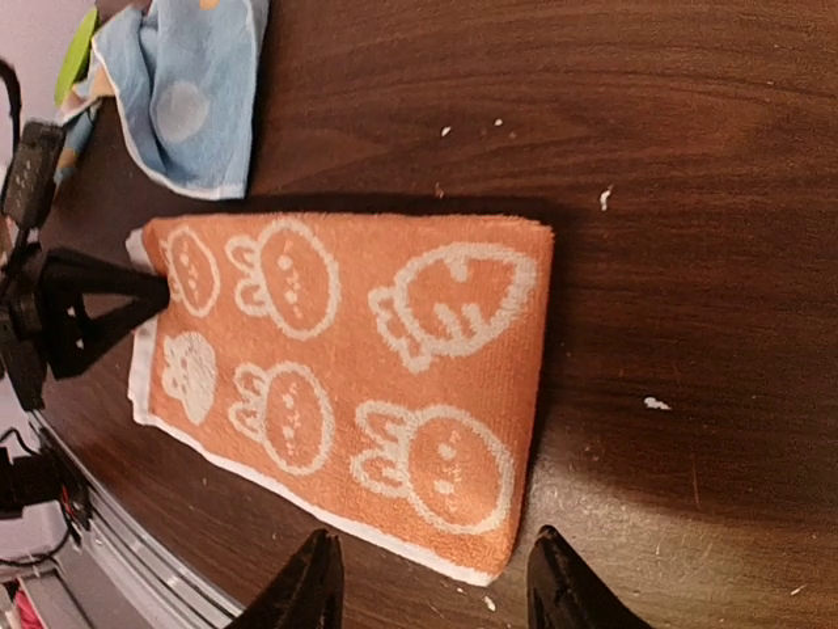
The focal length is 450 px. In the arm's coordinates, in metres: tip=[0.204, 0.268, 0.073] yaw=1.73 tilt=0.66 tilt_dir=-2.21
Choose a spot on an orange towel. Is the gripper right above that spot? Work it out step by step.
Orange towel: pixel (347, 361)
Where the gripper would land: (511, 479)
Offset right in the picture ≈ -0.065 m
Offset up in the picture ≈ 0.040 m
Picture right, in the arm's axes = (cos(yaw), sin(yaw)) = (cos(1.73), sin(1.73)) = (-0.159, 0.987)
Picture up, in the arm's axes = (-sin(yaw), cos(yaw)) = (-0.987, -0.159)
Move = offset right × picture right + offset up × picture up = -0.065 × (-0.159, 0.987) + 0.040 × (-0.987, -0.159) = (-0.029, -0.071) m
Goal = tip + move = (0.204, 0.268) + (-0.029, -0.071) = (0.175, 0.197) m
Length of the move = √((-0.029)² + (-0.071)²) = 0.077 m
Lined up (within 0.02 m)? 0.077 ≥ 0.02, so no
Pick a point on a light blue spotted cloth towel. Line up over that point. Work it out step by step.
Light blue spotted cloth towel: pixel (181, 59)
Where the gripper would land: (511, 479)
Offset right in the picture ≈ -0.199 m
Offset up in the picture ≈ 0.228 m
Picture right, in the arm's axes = (cos(yaw), sin(yaw)) = (cos(1.73), sin(1.73)) = (-0.159, 0.987)
Picture up, in the arm's axes = (-sin(yaw), cos(yaw)) = (-0.987, -0.159)
Move = offset right × picture right + offset up × picture up = -0.199 × (-0.159, 0.987) + 0.228 × (-0.987, -0.159) = (-0.193, -0.233) m
Goal = tip + move = (0.204, 0.268) + (-0.193, -0.233) = (0.011, 0.035) m
Length of the move = √((-0.193)² + (-0.233)²) = 0.303 m
Lined up before the move (within 0.02 m)? 0.303 ≥ 0.02, so no
